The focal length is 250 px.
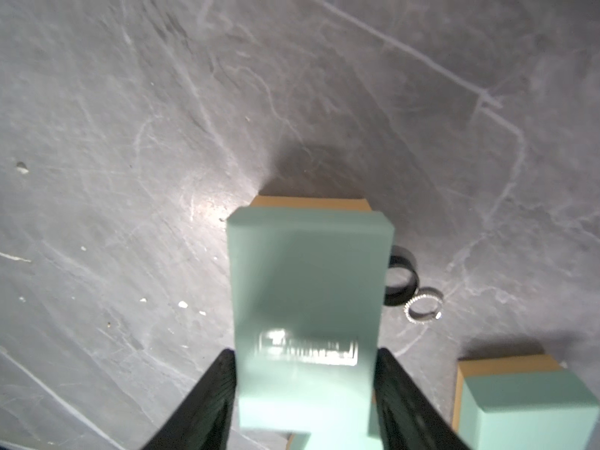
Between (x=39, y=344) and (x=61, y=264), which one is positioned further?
(x=39, y=344)

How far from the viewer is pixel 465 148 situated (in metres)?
0.100

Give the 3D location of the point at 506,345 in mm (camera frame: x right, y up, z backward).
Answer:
(112, -61, -140)

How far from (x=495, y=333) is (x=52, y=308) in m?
0.245

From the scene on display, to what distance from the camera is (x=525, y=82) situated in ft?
0.294

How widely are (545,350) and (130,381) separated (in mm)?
248

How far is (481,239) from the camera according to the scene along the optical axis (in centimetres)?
11.5

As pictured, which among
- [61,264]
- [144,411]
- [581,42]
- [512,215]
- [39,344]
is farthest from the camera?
[144,411]

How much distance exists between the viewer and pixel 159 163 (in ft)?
0.351

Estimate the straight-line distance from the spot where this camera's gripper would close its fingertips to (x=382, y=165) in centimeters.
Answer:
7.9

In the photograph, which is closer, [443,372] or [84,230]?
[84,230]

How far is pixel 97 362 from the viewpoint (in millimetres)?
161

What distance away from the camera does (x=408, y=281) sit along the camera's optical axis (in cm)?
12.6

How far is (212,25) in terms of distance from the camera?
0.283ft

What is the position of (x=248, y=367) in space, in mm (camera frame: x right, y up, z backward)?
(-18, -46, -88)

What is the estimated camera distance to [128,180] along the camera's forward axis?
0.111 m

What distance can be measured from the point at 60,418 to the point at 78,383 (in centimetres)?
4.7

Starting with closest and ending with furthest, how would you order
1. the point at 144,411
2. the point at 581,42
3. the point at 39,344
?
the point at 581,42
the point at 39,344
the point at 144,411

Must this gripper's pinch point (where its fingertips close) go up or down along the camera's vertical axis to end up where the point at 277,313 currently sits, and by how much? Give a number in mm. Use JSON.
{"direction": "up", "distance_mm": 22}

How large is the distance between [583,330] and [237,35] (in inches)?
8.19

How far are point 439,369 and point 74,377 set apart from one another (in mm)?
232

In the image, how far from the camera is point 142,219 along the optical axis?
118mm

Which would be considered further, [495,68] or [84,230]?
[84,230]

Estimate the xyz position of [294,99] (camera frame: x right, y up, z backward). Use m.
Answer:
(-0.002, 0.044, -0.095)

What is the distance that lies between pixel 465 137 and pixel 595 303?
0.110 meters

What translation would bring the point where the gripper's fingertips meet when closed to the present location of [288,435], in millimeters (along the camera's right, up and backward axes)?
(-8, -89, -85)

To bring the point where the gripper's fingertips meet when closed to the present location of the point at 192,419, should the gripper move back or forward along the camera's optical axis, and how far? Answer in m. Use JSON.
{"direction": "back", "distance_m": 0.032}
